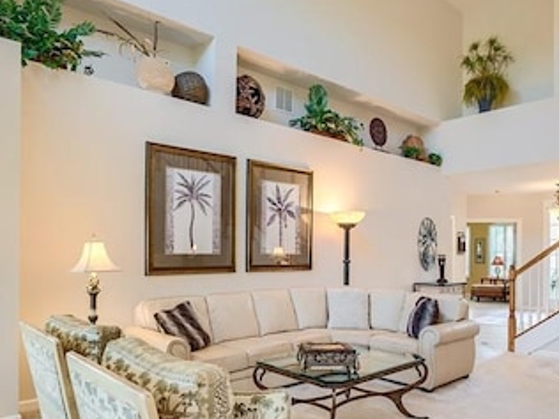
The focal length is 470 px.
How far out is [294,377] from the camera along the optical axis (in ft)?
10.1

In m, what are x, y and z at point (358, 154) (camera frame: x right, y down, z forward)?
(1.11, -0.74, 6.66)

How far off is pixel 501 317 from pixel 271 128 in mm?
6018

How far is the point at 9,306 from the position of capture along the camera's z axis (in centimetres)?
335

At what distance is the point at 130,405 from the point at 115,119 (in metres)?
3.49

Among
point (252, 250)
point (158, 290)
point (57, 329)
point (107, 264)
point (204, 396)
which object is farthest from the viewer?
point (252, 250)

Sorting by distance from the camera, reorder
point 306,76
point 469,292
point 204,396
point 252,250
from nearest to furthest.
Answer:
point 204,396, point 252,250, point 306,76, point 469,292

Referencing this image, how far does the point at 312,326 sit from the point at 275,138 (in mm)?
2229

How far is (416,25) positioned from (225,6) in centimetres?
400

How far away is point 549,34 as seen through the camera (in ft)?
26.4

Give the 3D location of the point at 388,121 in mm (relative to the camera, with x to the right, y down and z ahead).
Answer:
(1791, -1411, 7810)

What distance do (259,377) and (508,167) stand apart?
17.9 ft

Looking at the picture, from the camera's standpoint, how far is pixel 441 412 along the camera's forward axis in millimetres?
3596

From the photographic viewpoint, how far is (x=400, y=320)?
16.4ft

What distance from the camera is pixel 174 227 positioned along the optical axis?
4633 mm

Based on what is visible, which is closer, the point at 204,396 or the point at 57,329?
the point at 204,396

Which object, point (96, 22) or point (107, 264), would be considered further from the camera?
point (96, 22)

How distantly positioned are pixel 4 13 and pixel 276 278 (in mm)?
3590

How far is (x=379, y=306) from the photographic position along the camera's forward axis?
17.0ft

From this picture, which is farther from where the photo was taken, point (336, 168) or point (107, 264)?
point (336, 168)

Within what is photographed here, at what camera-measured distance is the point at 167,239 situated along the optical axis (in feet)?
15.0

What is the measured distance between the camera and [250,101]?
543 centimetres

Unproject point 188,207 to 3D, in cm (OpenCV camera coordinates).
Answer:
(-91, 0, 474)
